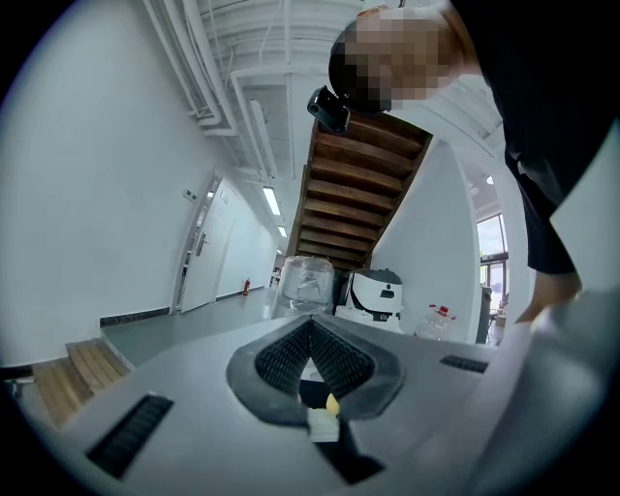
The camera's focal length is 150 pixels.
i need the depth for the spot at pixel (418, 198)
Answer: The camera is 1.44 m from the spot at pixel (418, 198).
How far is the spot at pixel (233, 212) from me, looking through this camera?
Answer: Somewhere near 2.48 m.
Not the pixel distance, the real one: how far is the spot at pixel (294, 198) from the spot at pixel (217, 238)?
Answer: Roughly 1.69 m in a straight line.
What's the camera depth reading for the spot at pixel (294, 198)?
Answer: 2.96 m.
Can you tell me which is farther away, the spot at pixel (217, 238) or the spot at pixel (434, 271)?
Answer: It's the spot at pixel (217, 238).
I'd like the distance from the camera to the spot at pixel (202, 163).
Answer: 1.49 m or so.
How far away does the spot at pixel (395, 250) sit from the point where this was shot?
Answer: 1.75 m.
